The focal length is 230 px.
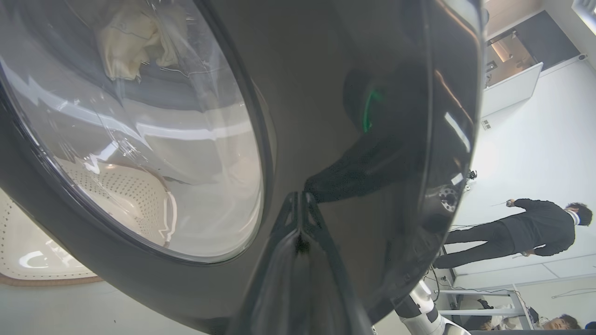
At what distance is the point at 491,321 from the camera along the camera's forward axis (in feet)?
7.090

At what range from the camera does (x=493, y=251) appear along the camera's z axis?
1.909 metres

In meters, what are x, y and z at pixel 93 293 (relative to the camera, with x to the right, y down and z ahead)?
(-0.437, 0.284, 0.467)

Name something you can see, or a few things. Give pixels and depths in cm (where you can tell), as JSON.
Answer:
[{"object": "perforated basket", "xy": [126, 196]}, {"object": "washing machine door", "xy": [302, 93]}, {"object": "person", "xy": [526, 230], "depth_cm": 186.0}, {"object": "white wall", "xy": [536, 153]}]

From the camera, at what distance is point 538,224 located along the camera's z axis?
6.093 ft

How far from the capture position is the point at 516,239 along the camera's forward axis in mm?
1853

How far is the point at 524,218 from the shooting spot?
1.866m

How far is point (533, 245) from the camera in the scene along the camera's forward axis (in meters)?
1.848

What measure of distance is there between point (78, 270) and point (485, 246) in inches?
103.65

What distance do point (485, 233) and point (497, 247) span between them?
13.2 cm

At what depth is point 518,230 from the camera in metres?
1.864

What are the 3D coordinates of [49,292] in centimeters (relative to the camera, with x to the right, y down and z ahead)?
(-49.0, 25.9, 41.8)

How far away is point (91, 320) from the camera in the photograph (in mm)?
444
